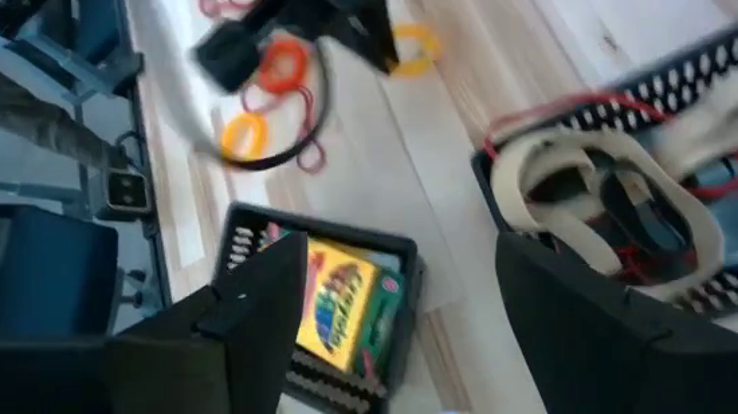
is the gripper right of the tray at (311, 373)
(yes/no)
yes

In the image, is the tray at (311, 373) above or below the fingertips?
below

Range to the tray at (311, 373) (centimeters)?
29.1 centimeters

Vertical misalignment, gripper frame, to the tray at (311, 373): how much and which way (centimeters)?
down: 17.1 centimeters

